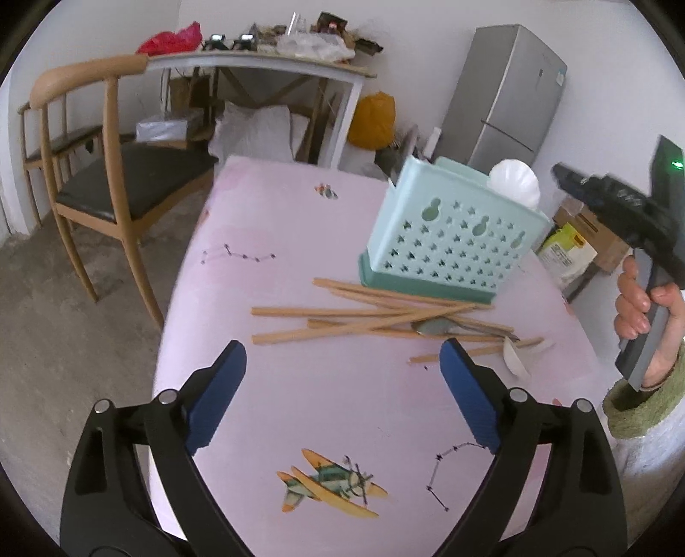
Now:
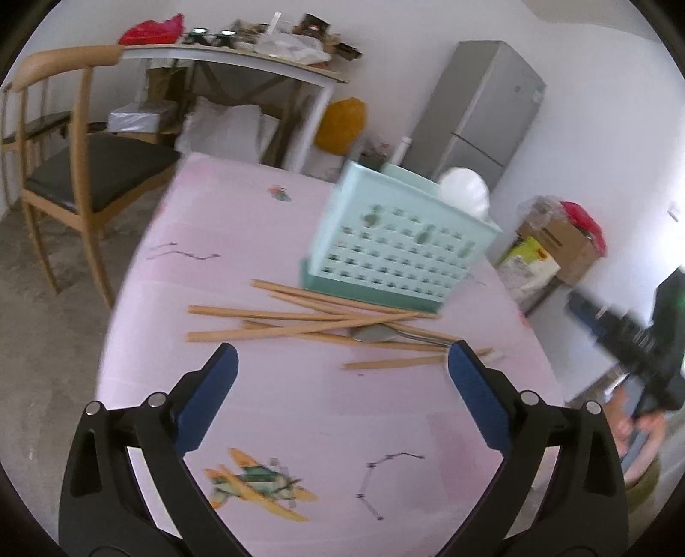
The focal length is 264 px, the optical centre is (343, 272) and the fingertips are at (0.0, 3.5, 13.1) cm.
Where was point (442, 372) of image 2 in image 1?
[500, 362]
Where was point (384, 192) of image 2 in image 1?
[441, 185]
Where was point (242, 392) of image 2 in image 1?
[311, 392]
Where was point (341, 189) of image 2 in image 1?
[398, 184]
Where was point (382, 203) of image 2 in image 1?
[440, 197]
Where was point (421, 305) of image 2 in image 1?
[477, 297]
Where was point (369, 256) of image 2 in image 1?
[428, 249]
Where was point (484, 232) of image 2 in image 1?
[535, 222]
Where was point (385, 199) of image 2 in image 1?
[443, 193]
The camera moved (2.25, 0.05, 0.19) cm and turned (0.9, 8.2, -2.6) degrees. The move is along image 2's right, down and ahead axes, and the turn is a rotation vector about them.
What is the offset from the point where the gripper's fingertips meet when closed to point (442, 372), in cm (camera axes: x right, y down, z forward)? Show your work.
In image 1: (500, 362)
Lens distortion: too large to triangulate
Depth: about 26.2 cm
Right of the camera: about 11.0 cm
Down from the camera: about 11.1 cm
Offset = (right, down, depth) - fingertips = (11.0, 11.1, 26.2) - (0.0, 3.5, 13.1) = (11.0, 7.6, 13.1) cm
Between the fingers? no
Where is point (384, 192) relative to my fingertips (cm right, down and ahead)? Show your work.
In image 1: (441, 185)
Lens distortion: too large to triangulate
Depth: about 21.0 cm
Right of the camera: about 3.4 cm
Down from the camera: about -6.7 cm
Offset = (right, down, depth) - fingertips = (3.4, -6.7, 21.0) - (0.0, 3.5, 13.1) = (3.4, -10.2, 7.9) cm
Between the fingers? no
